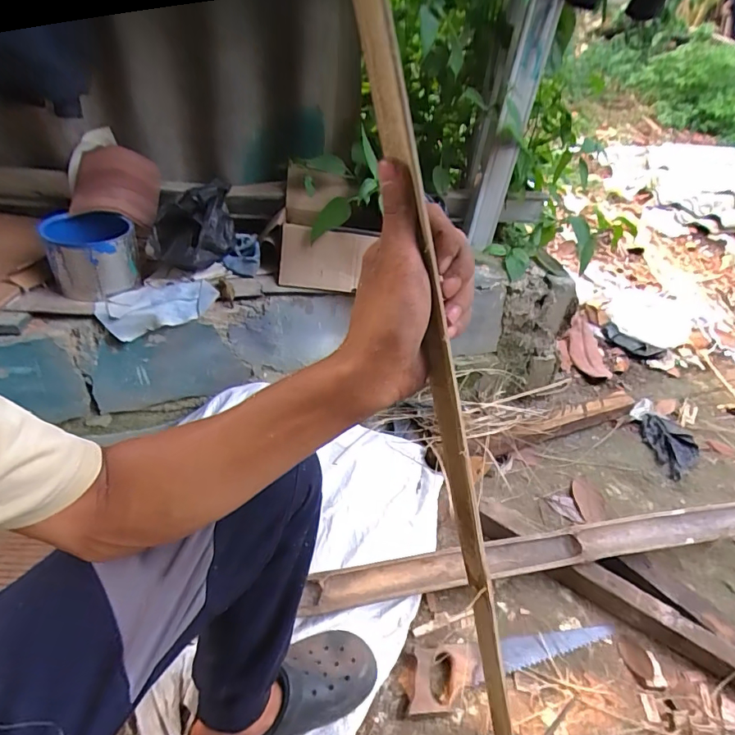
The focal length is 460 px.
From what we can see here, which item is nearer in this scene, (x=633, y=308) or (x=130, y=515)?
(x=130, y=515)

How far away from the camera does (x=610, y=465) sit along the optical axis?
1207 mm

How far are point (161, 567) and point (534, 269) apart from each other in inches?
43.39

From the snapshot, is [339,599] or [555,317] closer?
[339,599]

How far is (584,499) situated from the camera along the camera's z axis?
1116mm

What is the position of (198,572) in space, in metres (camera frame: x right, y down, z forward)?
(-0.144, 0.175, 0.394)

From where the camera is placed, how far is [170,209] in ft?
2.910

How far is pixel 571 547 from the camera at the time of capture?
2.937 feet

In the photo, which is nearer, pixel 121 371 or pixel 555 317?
pixel 121 371

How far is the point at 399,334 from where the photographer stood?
26.5cm

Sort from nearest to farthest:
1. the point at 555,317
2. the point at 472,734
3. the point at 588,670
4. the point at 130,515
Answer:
the point at 130,515 < the point at 472,734 < the point at 588,670 < the point at 555,317

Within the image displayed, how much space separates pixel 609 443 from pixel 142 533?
124.1 cm

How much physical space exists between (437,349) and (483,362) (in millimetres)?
1016

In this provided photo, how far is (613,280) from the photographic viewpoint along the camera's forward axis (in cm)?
189.4

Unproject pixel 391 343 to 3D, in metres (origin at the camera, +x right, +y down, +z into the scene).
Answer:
(0.014, -0.014, 0.268)

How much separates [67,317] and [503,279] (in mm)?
970

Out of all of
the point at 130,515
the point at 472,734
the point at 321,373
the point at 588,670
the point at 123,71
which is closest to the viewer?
the point at 321,373

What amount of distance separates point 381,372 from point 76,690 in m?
0.338

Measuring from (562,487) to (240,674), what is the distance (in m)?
0.870

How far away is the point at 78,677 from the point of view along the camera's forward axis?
35.1cm

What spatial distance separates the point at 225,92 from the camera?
104.1 cm

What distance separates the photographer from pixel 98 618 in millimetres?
371

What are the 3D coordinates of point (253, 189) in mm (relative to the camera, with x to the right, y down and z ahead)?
(-262, -407, 1055)
